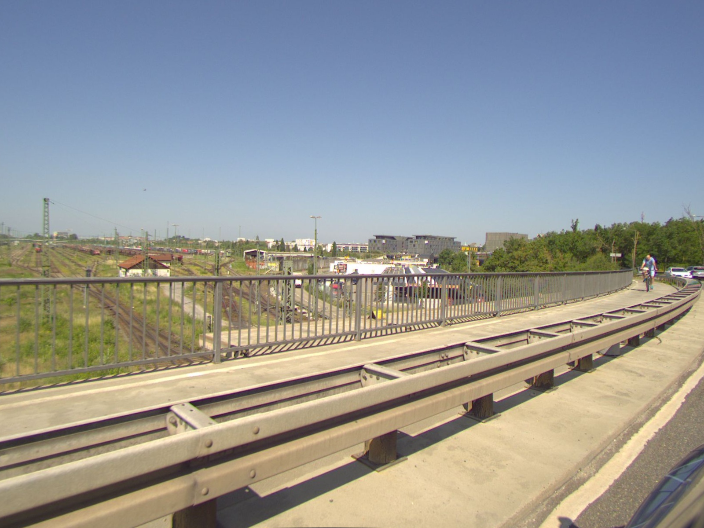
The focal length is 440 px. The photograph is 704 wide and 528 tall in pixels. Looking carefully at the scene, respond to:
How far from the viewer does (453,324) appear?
8607mm

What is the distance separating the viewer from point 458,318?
371 inches

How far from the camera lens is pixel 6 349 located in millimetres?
36533

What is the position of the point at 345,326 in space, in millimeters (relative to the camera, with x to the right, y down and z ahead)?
(-116, 1064, 7712)

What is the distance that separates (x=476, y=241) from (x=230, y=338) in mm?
27630

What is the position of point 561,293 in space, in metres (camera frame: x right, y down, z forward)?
(6.18, 0.84, 13.31)

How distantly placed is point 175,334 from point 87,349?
487 inches

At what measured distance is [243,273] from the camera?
514cm

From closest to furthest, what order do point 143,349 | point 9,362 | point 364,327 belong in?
point 364,327 < point 9,362 < point 143,349

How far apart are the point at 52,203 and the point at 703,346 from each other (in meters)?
56.5

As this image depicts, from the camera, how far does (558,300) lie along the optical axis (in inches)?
513

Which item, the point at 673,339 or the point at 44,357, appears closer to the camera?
the point at 673,339

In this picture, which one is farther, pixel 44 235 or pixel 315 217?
pixel 44 235

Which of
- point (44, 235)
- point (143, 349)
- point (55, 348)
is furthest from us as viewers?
point (44, 235)

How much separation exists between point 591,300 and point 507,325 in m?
7.99

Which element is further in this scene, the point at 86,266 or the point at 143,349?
the point at 86,266

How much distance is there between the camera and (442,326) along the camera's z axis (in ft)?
27.0

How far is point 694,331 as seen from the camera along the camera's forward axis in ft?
31.1

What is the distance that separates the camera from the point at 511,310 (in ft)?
37.0

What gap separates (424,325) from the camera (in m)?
8.20

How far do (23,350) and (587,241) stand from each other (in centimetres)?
7809

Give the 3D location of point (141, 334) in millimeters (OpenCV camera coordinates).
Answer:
(-23441, 7573, 47466)

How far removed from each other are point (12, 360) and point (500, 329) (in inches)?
1538
